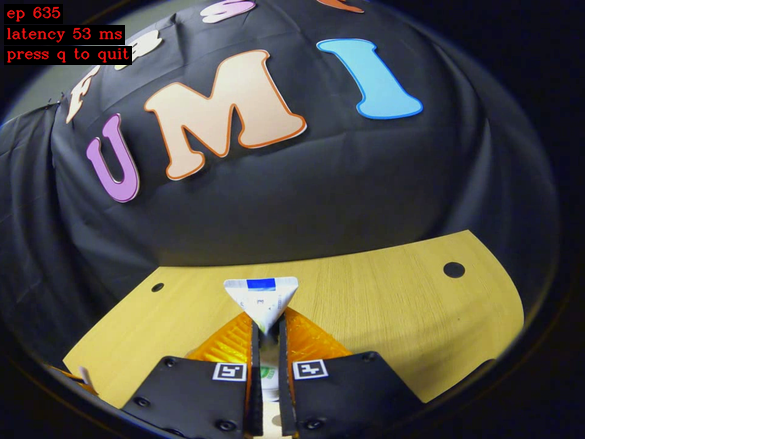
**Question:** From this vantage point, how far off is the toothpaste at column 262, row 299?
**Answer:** ~11.8 cm

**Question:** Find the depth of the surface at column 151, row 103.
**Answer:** ~33.6 cm

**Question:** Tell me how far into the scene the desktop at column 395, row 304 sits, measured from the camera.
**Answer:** ~29.7 cm

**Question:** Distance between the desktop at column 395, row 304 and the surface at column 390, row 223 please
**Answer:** ~23.6 cm

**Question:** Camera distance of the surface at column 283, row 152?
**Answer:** ~41.8 cm

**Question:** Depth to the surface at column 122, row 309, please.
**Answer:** ~39.1 cm

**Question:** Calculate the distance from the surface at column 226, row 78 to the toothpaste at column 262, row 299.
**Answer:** ~51.9 cm

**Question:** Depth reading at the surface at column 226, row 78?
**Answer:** ~33.8 cm

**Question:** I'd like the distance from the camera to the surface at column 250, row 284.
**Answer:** ~12.8 cm

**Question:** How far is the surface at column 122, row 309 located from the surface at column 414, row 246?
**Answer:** ~91.6 cm

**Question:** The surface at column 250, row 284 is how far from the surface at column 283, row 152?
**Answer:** ~36.7 cm

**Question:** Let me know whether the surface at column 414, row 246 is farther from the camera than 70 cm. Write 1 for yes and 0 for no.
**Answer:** 0

